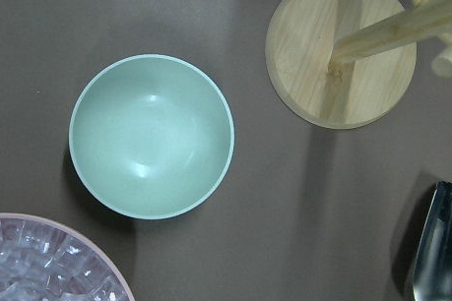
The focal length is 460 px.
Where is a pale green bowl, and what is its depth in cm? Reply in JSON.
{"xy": [153, 135], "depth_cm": 41.7}
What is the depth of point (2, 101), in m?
0.413
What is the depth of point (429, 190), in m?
0.451
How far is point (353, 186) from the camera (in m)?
0.443
